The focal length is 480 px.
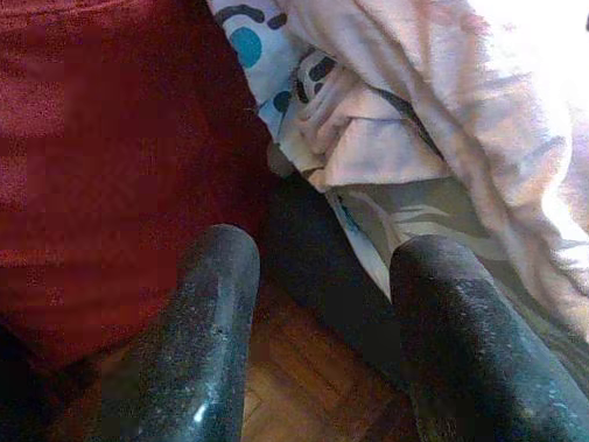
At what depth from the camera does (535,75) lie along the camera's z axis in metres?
0.262

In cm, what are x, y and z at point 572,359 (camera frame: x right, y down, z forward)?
(20.9, 10.5, 35.3)

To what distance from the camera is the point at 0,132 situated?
13.02 inches

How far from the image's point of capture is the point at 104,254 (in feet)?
1.588

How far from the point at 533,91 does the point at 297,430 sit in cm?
51.0

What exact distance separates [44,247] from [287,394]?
1.206ft

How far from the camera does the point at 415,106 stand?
0.296 m

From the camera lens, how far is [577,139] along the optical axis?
0.925 feet

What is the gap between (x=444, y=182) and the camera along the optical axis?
328 millimetres

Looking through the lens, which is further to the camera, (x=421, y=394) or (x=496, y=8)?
(x=496, y=8)

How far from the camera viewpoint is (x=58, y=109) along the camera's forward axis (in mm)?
347

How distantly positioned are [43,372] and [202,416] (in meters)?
0.640

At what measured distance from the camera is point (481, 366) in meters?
0.063

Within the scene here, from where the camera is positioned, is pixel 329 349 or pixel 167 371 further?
pixel 329 349

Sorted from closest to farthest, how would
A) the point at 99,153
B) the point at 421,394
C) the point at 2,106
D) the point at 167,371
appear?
the point at 167,371 → the point at 421,394 → the point at 2,106 → the point at 99,153

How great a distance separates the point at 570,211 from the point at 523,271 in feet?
0.148

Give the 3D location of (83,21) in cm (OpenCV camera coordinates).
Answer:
(-14.0, -13.2, 31.1)

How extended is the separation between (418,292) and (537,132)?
217 mm

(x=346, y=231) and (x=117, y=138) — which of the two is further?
(x=346, y=231)

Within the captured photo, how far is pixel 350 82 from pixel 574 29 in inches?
6.23

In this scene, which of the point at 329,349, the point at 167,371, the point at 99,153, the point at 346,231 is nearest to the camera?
the point at 167,371

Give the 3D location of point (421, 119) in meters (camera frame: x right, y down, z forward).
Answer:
(0.080, -0.064, 0.300)

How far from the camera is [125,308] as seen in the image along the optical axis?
572mm
